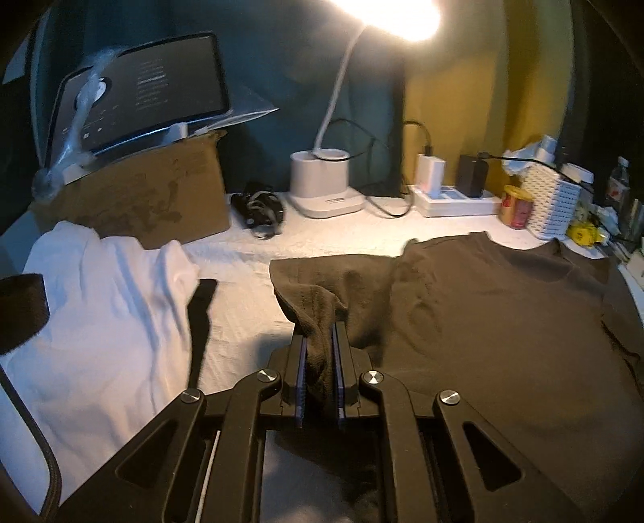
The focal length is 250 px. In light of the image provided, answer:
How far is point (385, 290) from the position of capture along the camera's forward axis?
180 millimetres

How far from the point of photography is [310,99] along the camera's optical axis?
11.38 inches

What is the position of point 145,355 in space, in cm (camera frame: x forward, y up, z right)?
(14.2, -6.7, -13.1)

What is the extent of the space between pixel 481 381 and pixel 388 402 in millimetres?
131

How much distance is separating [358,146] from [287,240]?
0.20 metres

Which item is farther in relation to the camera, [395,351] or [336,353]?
[395,351]

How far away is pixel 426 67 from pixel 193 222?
386mm

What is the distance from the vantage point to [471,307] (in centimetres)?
19.7

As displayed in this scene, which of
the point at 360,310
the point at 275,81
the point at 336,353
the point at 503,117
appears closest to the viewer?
the point at 336,353

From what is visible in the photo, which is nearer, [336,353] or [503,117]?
[336,353]

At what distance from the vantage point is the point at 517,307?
0.19m

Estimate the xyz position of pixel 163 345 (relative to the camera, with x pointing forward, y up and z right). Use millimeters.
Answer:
(148, -59, -116)

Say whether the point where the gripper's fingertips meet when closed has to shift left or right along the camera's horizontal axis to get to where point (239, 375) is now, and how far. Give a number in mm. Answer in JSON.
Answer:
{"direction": "left", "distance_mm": 57}

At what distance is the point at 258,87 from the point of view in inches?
10.57

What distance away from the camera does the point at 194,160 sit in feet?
0.73

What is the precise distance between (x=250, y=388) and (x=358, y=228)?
0.869ft

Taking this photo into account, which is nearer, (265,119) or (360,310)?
(360,310)

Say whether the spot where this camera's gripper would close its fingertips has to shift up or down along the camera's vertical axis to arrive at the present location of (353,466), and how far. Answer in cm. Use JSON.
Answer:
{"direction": "down", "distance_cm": 8.1}

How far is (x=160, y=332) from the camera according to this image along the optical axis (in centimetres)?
15.5

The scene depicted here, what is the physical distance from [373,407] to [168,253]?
0.20 metres

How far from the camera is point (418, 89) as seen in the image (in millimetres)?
274

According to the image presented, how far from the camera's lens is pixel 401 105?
0.30 metres

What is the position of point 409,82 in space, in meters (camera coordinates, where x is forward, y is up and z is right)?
(0.270, 0.267, 0.130)

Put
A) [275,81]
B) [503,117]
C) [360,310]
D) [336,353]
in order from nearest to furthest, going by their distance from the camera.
1. [336,353]
2. [360,310]
3. [275,81]
4. [503,117]

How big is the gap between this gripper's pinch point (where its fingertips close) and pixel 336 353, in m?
0.04

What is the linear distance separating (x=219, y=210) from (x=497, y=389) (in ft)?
1.11

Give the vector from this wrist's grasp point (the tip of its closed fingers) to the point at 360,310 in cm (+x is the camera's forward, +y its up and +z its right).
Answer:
(3.1, 0.5, 2.7)
